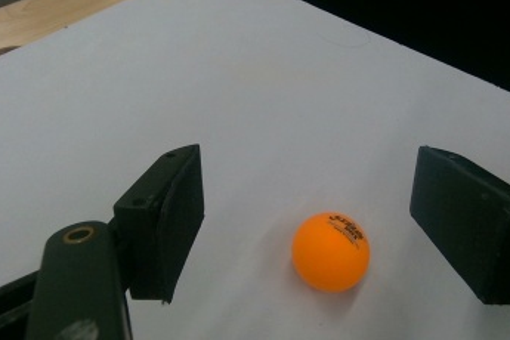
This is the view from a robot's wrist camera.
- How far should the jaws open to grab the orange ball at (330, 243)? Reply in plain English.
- Measured across, the orange ball at (330, 243) comes to 3.7 cm.
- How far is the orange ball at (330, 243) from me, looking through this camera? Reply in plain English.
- The camera is separated from the orange ball at (330, 243) by 15.1 cm.
